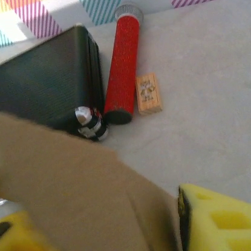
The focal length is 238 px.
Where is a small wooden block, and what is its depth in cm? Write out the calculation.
Pixel: (148, 94)
Edge pixels: (137, 96), (159, 91)
Span in the image = √((159 − 137)² + (96 − 91)²) = 23 px
Physical span ≈ 3.1 cm
Distance = focal length × physical span ÷ span in the image = 238 × 3.1 ÷ 23 = 32.1 cm
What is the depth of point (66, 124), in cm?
28.1
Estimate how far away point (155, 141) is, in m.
0.292
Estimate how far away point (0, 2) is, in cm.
51.4
